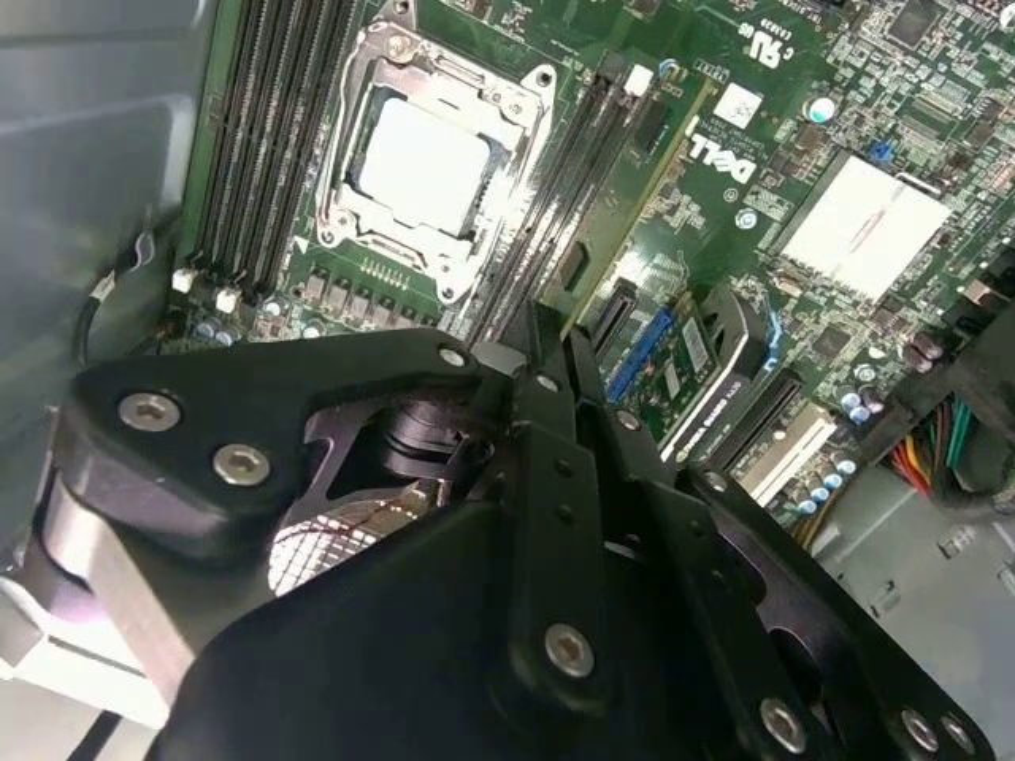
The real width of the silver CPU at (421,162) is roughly 4.4 cm.
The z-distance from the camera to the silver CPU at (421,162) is 23.9 cm.
